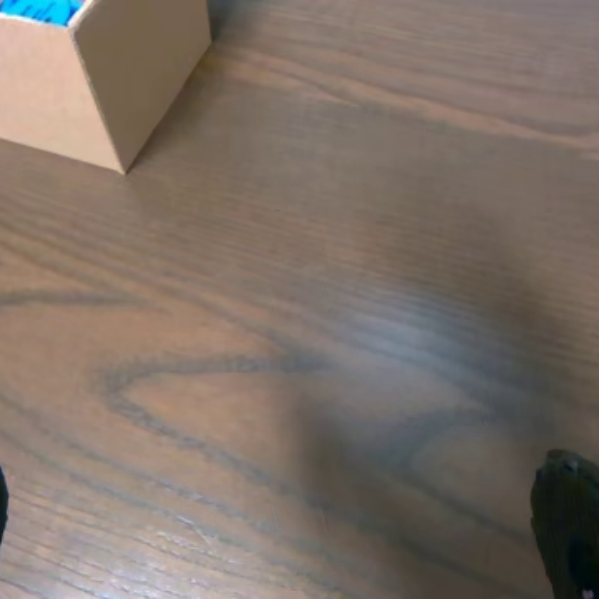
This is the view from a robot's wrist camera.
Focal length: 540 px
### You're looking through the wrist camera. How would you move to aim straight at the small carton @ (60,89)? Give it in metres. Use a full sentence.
Relative to where the gripper currently aims, the small carton lies 0.109 m left and 0.053 m up.

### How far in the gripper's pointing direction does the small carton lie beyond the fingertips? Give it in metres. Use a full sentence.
The remaining forward travel before the fingers are even with the small carton is 0.231 m.

